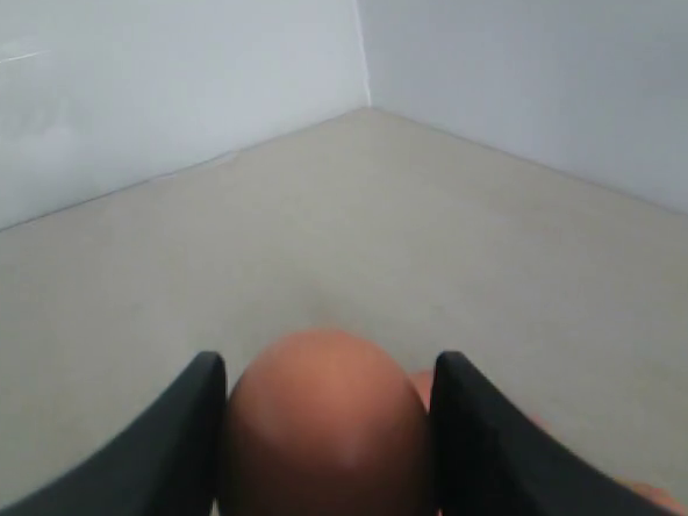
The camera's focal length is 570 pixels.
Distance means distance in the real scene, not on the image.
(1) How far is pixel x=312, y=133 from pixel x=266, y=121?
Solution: 6 cm
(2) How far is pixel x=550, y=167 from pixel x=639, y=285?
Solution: 20 cm
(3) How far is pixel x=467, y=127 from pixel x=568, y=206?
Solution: 19 cm
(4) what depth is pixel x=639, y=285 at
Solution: 41 cm
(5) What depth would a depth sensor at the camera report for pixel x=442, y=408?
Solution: 11 cm
